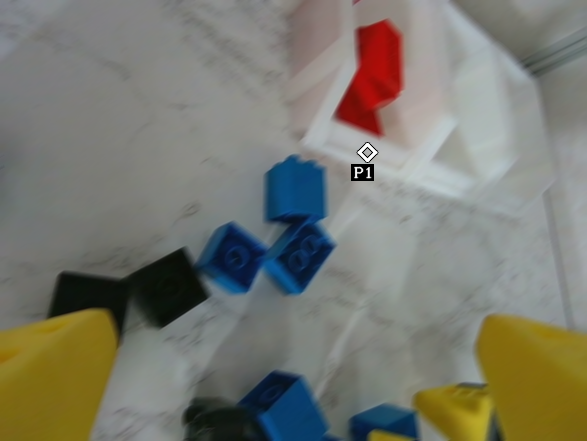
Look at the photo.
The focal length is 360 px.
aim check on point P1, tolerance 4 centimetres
no
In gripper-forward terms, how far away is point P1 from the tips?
roughly 21.1 centimetres
